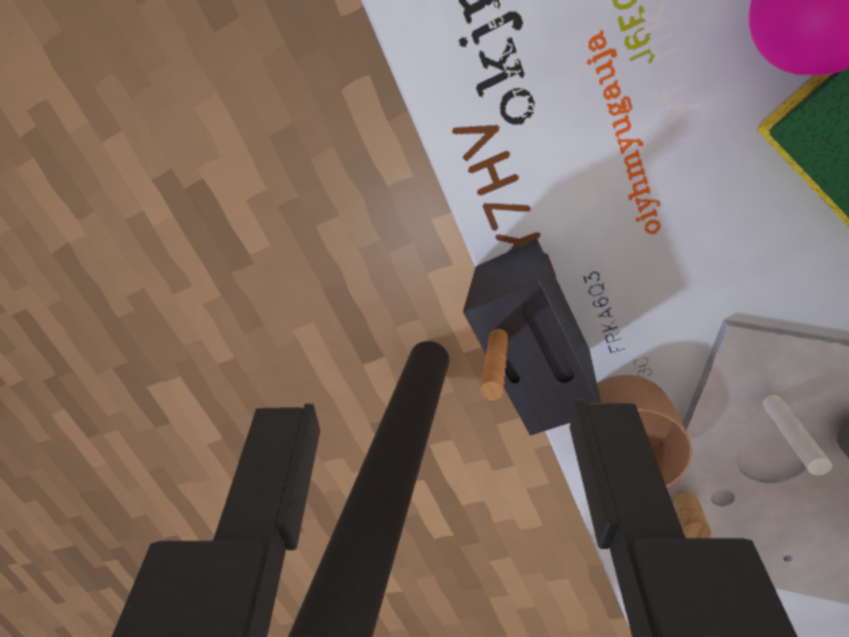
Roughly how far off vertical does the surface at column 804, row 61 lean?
26 deg.
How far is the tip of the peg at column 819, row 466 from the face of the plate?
6.6 centimeters.
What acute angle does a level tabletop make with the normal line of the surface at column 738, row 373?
90 deg.
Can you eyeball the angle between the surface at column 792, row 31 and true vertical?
39 deg.
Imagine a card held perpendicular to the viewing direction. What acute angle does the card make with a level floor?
27 deg.
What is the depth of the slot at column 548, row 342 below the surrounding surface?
0.4 centimeters.
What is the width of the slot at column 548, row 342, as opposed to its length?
1.1 centimeters.
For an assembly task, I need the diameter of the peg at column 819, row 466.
1.2 centimeters.
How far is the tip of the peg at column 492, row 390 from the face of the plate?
5.7 centimeters.
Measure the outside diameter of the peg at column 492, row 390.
1.0 centimeters.
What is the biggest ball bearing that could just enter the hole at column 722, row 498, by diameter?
1.6 centimeters.
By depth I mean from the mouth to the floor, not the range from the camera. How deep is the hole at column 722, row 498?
0.3 centimeters.
